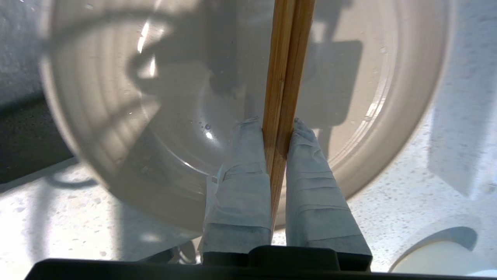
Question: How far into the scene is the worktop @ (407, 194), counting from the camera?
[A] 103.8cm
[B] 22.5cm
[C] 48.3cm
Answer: B

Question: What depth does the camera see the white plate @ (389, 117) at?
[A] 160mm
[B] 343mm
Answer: A

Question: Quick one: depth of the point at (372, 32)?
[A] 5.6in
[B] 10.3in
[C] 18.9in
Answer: A

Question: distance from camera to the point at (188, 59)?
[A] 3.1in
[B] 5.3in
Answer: B

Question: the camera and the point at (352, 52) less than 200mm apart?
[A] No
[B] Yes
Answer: B

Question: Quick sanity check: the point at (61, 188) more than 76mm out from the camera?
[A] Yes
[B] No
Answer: A

